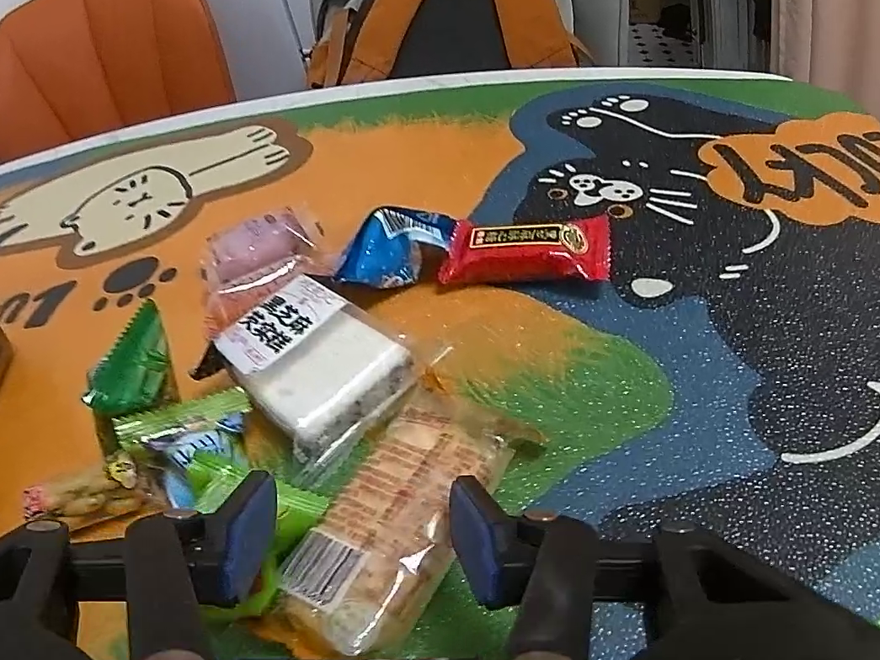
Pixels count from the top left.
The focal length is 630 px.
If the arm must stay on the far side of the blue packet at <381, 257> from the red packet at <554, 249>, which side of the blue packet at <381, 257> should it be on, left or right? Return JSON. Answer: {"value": "left"}
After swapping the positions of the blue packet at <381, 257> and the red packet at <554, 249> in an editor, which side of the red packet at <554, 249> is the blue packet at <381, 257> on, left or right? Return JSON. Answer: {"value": "right"}
